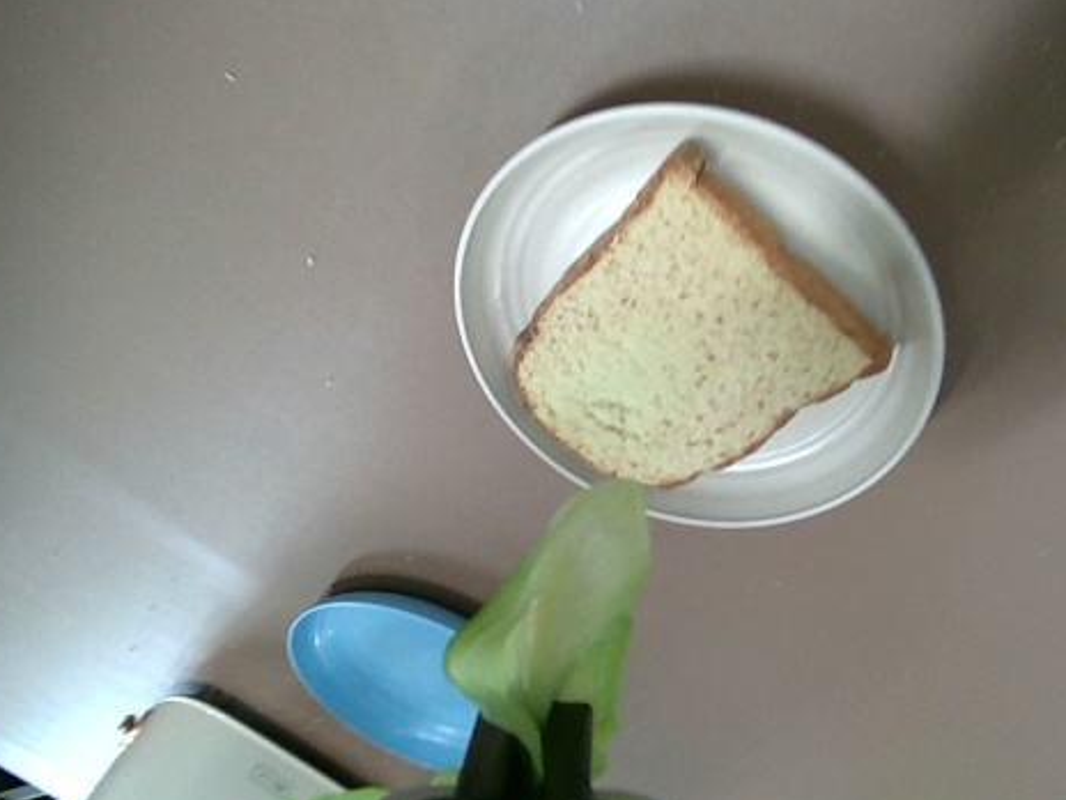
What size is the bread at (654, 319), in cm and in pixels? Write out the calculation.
True span ≈ 10.7 cm
Edges: (588, 252), (768, 436)
Span in the image = √((768 - 588)² + (436 - 252)²) = 257 px
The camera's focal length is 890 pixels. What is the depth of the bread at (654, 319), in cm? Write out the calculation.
Depth = focal length × true span / span in the image = 890 × 10.7 / 257 = 37.1 cm
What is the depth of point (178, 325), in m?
0.488
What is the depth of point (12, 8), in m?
0.388
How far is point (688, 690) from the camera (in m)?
0.558
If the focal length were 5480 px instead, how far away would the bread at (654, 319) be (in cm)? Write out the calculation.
Depth = focal length × true span / span in the image = 5480 × 10.7 / 257 = 228.2 cm
